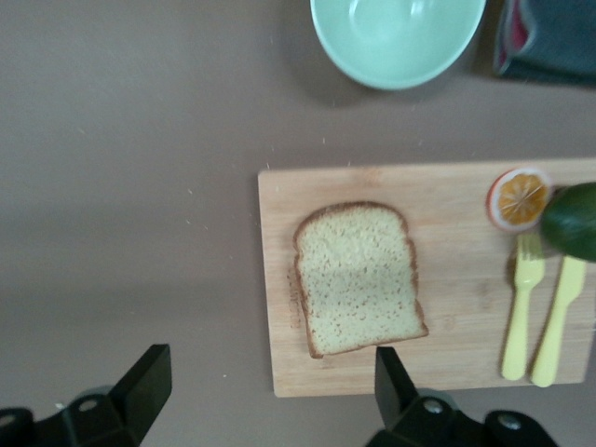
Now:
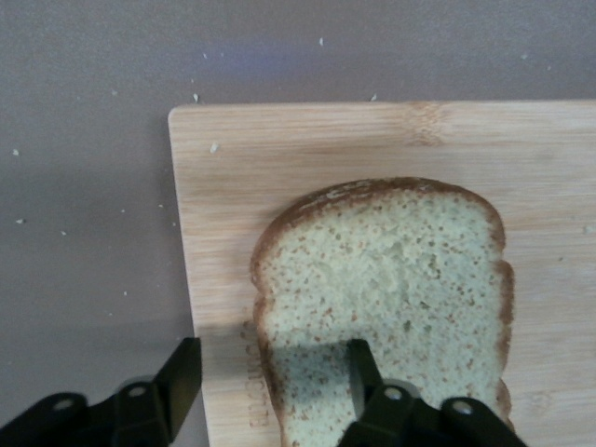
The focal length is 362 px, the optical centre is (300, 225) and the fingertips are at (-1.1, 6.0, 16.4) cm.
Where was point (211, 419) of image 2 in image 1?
[271, 323]
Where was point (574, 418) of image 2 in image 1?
[470, 332]
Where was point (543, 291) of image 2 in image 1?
[440, 257]
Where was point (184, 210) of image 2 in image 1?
[263, 216]
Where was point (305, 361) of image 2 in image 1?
[317, 286]
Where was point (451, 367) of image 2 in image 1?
[389, 292]
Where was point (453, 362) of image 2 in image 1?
[389, 289]
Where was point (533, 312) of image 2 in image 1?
[436, 268]
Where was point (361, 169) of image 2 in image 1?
[342, 198]
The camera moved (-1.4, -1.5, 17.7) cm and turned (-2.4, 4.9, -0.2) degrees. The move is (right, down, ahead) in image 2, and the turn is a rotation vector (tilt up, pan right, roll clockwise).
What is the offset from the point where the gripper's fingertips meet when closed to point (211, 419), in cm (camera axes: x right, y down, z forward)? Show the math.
In image 1: (271, 323)
Lens distortion: small
Corrected for the turn = (271, 323) rotated by (2.4, -4.9, 0.2) degrees = (240, 308)
Parallax in y = 308 - 419 = -111 px
Pixels from centre = 308 - 225 = 83 px
Depth = (focal length × move down - pixels from centre × move ahead) / parallax = (362 × (-1.5) - 83 × 17.7) / (-111) = (-543 - 1469.1) / (-111) = -2012.1 / (-111) = 18.1 cm
Right of the camera = (x - centre x) × depth / focal length = (211 - 300) × 18.1 / 362 = -4.5 cm
Down from the camera = (y - centre y) × depth / focal length = (419 - 225) × 18.1 / 362 = 9.7 cm
From the fingertips = (right, down, depth) - fingertips = (-4.5, 9.7, 18.1) - (-1.1, 6.0, 16.4) = (-3.4, 3.7, 1.7) cm
Is that point where the fingertips would close? no
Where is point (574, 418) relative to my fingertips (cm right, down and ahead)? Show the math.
In image 1: (470, 332)
Lens distortion: small
Corrected for the turn = (470, 332) rotated by (2.4, -4.9, 0.2) degrees = (432, 313)
Parallax in x = 432 - 574 = -142 px
Pixels from centre = 432 - 300 = 132 px
Depth = (focal length × move right - pixels from centre × move ahead) / parallax = (362 × (-1.4) - 132 × 17.7) / (-142) = (-506.8 - 2336.4) / (-142) = -2843.2 / (-142) = 20.0 cm
Right of the camera ≈ 15.3 cm
Down from the camera ≈ 10.8 cm
From the fingertips = (right, down, depth) - fingertips = (15.3, 10.8, 20.0) - (-1.1, 6.0, 16.4) = (16.4, 4.8, 3.6) cm
Is that point where the fingertips would close? no
